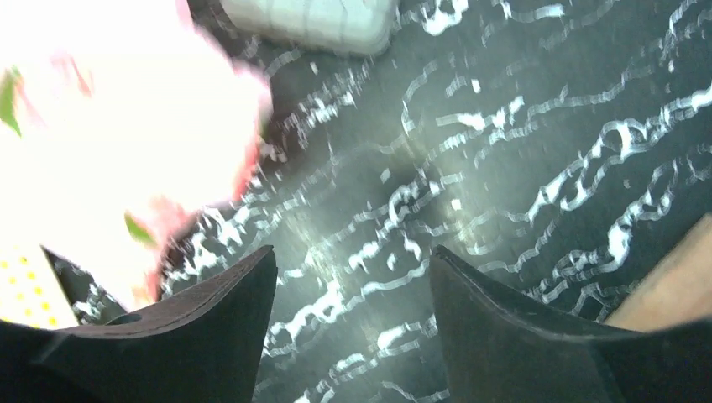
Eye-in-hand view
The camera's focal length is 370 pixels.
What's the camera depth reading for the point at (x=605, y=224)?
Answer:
about 26.9 centimetres
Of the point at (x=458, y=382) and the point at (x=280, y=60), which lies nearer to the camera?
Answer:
the point at (x=458, y=382)
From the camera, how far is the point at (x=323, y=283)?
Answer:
about 30.5 centimetres
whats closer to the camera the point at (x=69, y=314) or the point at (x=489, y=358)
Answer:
the point at (x=489, y=358)
